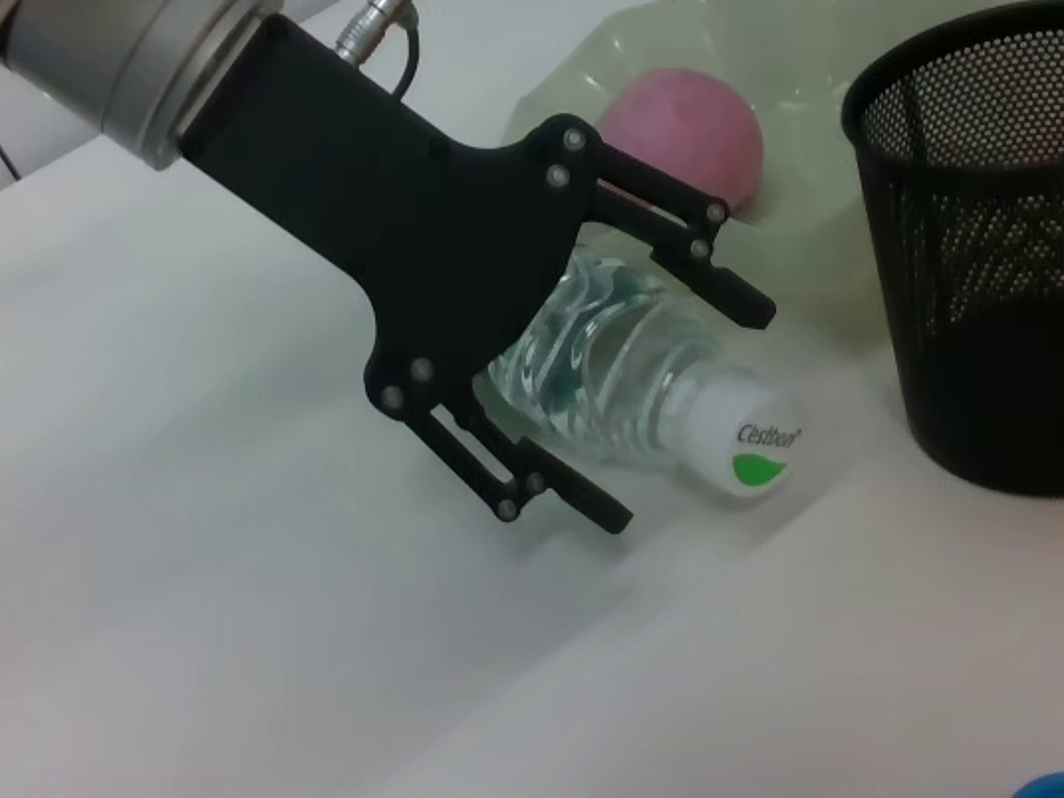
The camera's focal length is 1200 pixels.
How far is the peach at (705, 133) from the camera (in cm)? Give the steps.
Physical size ≈ 5.6 cm
Edges: (624, 91), (761, 162)
Size in the image = √((761 − 624)² + (162 − 91)²) = 154 px
Distance from the camera = focal length × physical size / size in the image = 1200 × 5.6 / 154 = 43.6 cm
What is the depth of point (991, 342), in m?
0.294
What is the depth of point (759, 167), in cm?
44.6
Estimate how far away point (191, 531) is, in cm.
43.6
